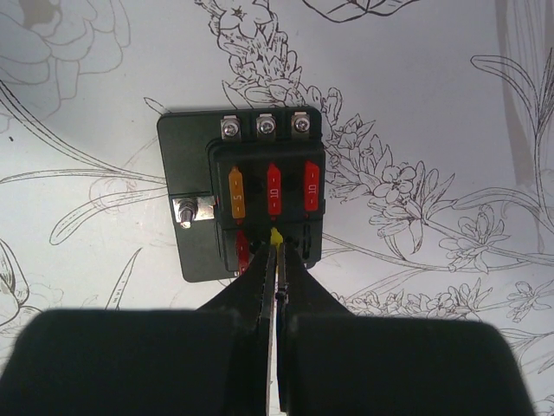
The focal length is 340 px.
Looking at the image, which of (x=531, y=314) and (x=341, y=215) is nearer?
(x=341, y=215)

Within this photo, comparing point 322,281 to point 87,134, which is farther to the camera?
point 322,281

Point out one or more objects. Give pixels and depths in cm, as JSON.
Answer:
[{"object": "yellow fuse", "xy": [276, 235], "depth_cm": 15.0}, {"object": "fuse box", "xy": [190, 173], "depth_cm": 15.2}]

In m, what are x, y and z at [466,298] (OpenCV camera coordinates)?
(0.125, 0.059, 0.226)

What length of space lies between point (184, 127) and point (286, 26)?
0.193ft

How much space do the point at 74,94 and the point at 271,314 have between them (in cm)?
11.9

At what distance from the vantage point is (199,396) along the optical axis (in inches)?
1.19

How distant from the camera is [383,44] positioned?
0.479ft

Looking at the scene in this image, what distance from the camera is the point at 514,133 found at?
17.7cm

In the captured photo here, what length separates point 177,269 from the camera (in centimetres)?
17.7

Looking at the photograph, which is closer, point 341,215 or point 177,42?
point 177,42

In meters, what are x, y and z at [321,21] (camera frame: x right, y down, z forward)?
(0.017, -0.077, 0.138)

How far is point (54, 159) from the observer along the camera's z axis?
143mm

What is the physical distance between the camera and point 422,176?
17.8 centimetres

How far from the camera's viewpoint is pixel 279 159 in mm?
139

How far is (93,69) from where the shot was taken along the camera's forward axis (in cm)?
13.1

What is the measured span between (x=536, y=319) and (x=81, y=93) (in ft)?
1.048

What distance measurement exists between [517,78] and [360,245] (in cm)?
11.3
